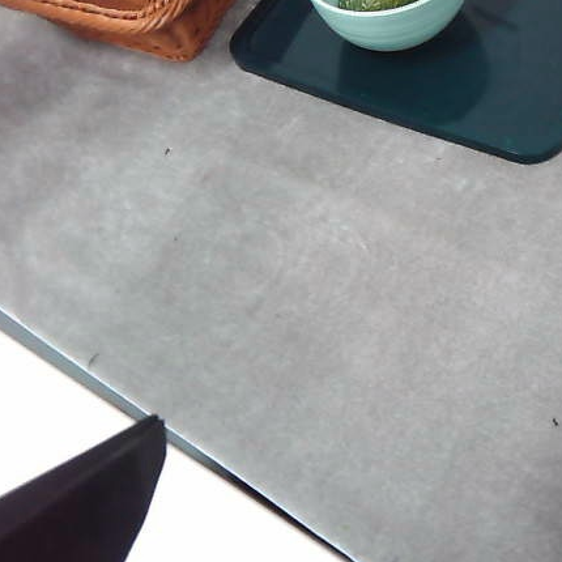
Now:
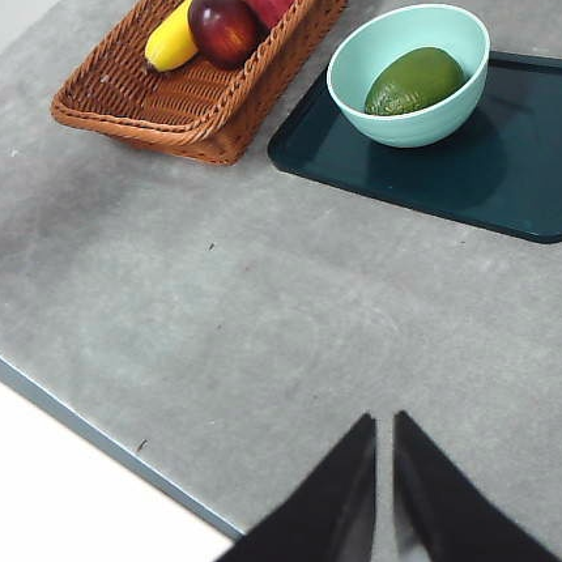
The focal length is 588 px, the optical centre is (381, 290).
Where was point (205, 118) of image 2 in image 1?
[160, 4]
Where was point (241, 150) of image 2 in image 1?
[200, 46]
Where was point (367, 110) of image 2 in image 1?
[341, 4]
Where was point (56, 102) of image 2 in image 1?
out of view
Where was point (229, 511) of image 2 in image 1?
[188, 429]
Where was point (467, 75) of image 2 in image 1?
out of view
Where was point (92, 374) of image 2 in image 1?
[37, 284]
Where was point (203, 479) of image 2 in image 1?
[158, 395]
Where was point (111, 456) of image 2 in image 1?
[60, 370]
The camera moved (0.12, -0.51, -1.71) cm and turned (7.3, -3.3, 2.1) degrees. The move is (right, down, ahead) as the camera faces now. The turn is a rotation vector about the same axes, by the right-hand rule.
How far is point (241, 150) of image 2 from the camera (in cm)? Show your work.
Match in image 1: (200, 46)
Lens distortion: small
Corrected for the turn = (200, 46) rotated by (-7.3, 3.3, -2.1) degrees = (236, 139)
Shift in y = 139 − 150 = -11 px
Pixels from centre = 139 − 290 = -151 px
Depth = (focal length × move down − pixels from centre × move ahead) ÷ shift = (588 × (-0.51) − (-151) × (-1.71)) ÷ (-11) = (-299.88 − 258.21) ÷ (-11) = -558.09 ÷ (-11) = 50.7 cm
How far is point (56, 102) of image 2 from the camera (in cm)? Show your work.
Match in image 1: out of view, so can't triangulate
Depth by eye ≈ 52.3 cm
